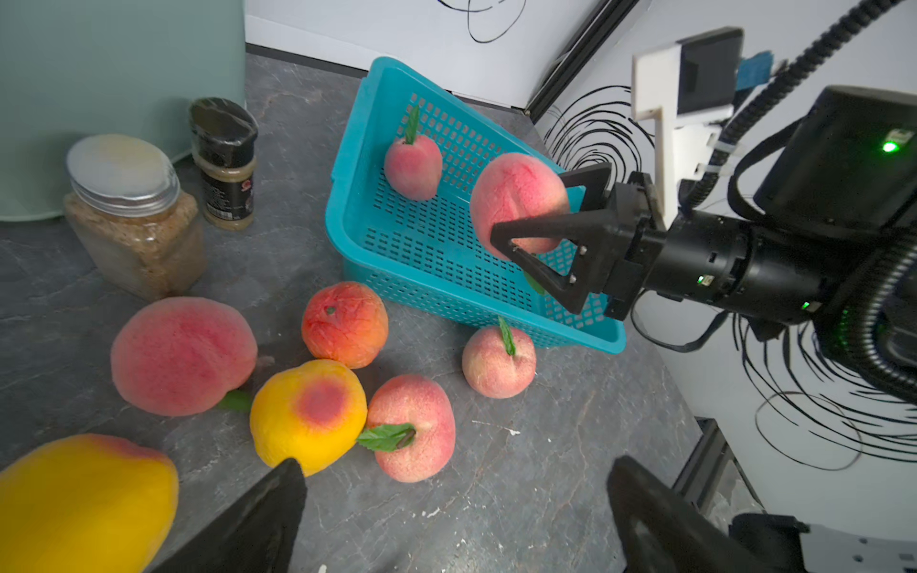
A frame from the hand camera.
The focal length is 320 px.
> To get the tool pointing straight at the brown-filled jar near (224, 126), which way do I go and by how much, in centimeters?
Needs 16.0 cm left and 8.3 cm up to point at the brown-filled jar near (224, 126).
> To get the tool pointing straight at the pink peach near (517, 189), which way do I go and by how much, in centimeters?
Needs 4.2 cm right and 4.7 cm up to point at the pink peach near (517, 189).
> how much further forward from the gripper tips to the brown-filled jar near (224, 126)
(Unit: centimeters)
Approx. 18.4 cm.
> Quick one: lateral offset from the jaws to the pink-red peach near (498, 375), in centimeters?
About 4.3 cm right.
> Fingertips to the teal basket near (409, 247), what's the distance, in centimeters?
It measures 32.6 cm.
> Along the tool's pointing axis, how far past the tip is the pink-red peach near (498, 375), in centimeters?
18.7 cm.
